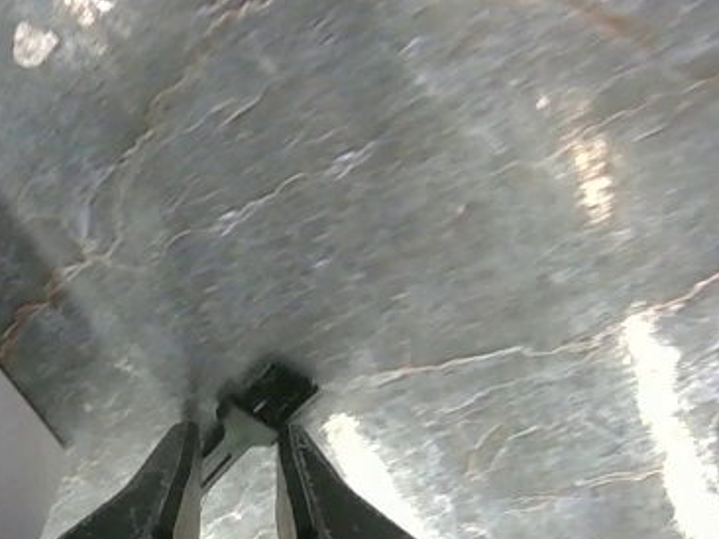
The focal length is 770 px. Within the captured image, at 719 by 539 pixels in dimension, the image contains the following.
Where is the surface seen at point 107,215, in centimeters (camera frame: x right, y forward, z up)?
(-4.3, 12.7, 0.9)

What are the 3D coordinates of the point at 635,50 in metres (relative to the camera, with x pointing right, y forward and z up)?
(0.039, 0.118, 0.031)

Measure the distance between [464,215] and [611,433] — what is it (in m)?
0.056

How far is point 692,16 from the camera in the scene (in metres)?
0.116

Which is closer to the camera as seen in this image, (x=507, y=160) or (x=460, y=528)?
(x=507, y=160)

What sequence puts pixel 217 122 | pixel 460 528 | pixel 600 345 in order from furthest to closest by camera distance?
pixel 460 528
pixel 600 345
pixel 217 122

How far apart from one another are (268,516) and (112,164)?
84 millimetres

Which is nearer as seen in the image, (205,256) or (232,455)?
(205,256)

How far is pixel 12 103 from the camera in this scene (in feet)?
0.383

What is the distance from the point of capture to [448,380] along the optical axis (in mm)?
146

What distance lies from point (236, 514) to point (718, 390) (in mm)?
97

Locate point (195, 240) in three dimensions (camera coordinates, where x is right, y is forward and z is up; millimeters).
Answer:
(-28, 130, 5)

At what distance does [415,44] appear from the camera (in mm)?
116

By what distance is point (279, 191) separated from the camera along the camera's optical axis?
0.126 meters

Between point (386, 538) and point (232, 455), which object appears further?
point (232, 455)

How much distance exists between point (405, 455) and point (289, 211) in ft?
0.189

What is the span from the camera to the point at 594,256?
134 mm

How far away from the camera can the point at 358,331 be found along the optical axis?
0.458 ft

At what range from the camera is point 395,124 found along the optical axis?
0.399ft

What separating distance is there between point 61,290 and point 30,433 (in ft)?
0.104

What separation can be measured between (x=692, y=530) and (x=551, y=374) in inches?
2.09

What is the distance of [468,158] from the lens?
0.409ft

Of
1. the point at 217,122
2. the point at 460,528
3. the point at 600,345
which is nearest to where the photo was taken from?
the point at 217,122
